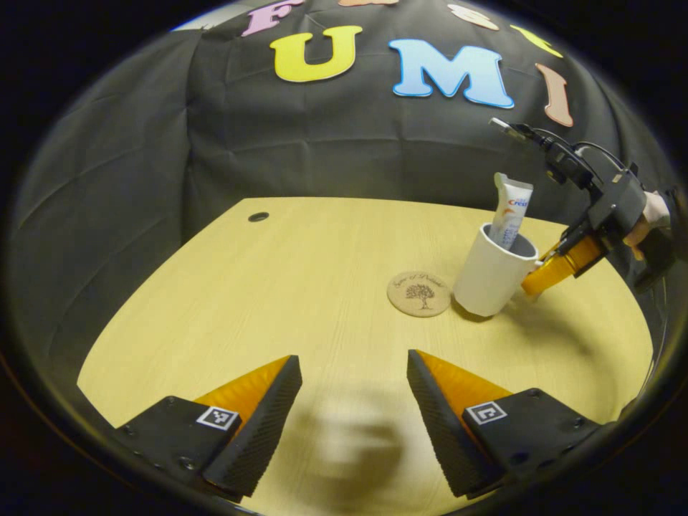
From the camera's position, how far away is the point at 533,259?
0.20 meters

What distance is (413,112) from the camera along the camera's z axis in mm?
580

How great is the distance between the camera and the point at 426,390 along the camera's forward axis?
0.316 feet

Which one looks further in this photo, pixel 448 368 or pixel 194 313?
pixel 194 313

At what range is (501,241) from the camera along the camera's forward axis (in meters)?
0.24

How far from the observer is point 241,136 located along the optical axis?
733 millimetres

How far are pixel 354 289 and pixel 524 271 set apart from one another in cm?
25.5

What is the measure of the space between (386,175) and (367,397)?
2.337ft

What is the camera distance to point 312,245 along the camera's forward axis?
0.48m

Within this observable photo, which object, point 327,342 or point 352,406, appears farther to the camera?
point 327,342

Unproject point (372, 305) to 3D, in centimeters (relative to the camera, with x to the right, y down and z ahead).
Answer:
(4.2, 8.1, 33.3)

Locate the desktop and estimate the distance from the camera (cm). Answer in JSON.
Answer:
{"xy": [292, 287], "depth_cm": 37.4}

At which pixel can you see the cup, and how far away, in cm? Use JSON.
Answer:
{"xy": [491, 276], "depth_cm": 23.7}

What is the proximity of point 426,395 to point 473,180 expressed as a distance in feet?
2.52

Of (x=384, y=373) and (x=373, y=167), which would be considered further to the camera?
(x=373, y=167)

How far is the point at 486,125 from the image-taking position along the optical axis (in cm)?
51.3

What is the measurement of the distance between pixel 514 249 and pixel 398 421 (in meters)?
0.29

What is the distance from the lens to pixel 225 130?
2.383ft

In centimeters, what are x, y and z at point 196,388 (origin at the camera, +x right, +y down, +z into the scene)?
(-18.6, 18.3, 19.7)
